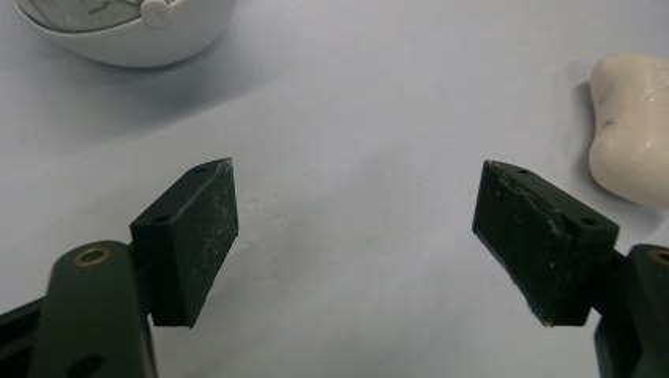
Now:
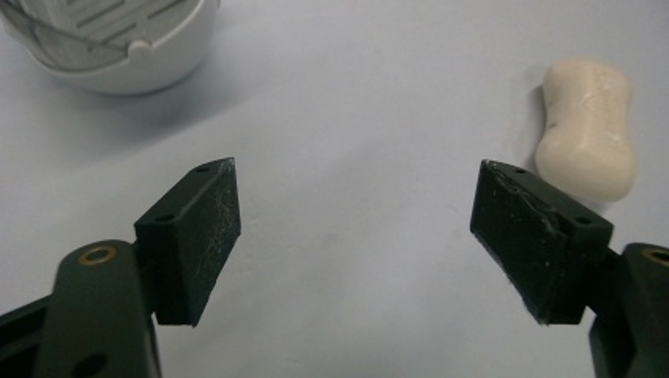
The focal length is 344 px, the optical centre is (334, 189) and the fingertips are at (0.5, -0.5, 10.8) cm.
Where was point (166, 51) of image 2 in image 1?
[185, 13]
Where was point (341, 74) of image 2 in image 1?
[372, 61]
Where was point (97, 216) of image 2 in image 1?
[95, 210]
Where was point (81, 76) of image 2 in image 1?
[79, 36]
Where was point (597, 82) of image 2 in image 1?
[657, 77]
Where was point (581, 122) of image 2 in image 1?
[644, 119]
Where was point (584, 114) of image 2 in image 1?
[647, 111]
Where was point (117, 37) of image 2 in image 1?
out of view
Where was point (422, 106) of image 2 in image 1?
[460, 99]
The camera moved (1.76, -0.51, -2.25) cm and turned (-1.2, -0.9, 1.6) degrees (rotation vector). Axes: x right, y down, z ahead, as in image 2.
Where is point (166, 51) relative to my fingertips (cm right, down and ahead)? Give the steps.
Same point in image 1: (185, 13)
Lens distortion: small
Corrected for the turn = (185, 13) rotated by (1.2, 0.9, -1.6) degrees = (185, 9)
Disparity in y = 9 - 51 = -42 px
Pixels from centre = 9 - 189 = -180 px
Depth = (focal length × move down - pixels from centre × move ahead) / disparity = (344 × (-0.51) - (-180) × (-2.25)) / (-42) = (-175.44 - 405) / (-42) = -580.44 / (-42) = 13.8 cm
Right of the camera = (x - centre x) × depth / focal length = (166 - 334) × 13.8 / 344 = -6.7 cm
Down from the camera = (y - centre y) × depth / focal length = (51 - 189) × 13.8 / 344 = -5.5 cm
From the fingertips = (right, down, depth) - fingertips = (-6.7, -5.5, 13.8) - (0.5, -0.5, 10.8) = (-7.2, -5.0, 3.0) cm
Between the fingers? no
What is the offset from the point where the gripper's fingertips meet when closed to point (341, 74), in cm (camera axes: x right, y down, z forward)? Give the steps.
Same point in image 1: (372, 61)
Lens distortion: small
Corrected for the turn = (372, 61) rotated by (1.2, 0.9, -1.6) degrees = (374, 51)
Disparity in x = 374 - 341 = 33 px
Pixels from centre = 374 - 334 = 40 px
Depth = (focal length × move right - pixels from centre × move ahead) / disparity = (344 × 1.76 - 40 × (-2.25)) / 33 = (605.44 - (-90)) / 33 = 695.44 / 33 = 21.1 cm
Right of the camera = (x - centre x) × depth / focal length = (341 - 334) × 21.1 / 344 = 0.4 cm
Down from the camera = (y - centre y) × depth / focal length = (74 - 189) × 21.1 / 344 = -7.1 cm
From the fingertips = (right, down, depth) - fingertips = (0.4, -7.1, 21.1) - (0.5, -0.5, 10.8) = (-0.1, -6.6, 10.3) cm
Between the fingers? no
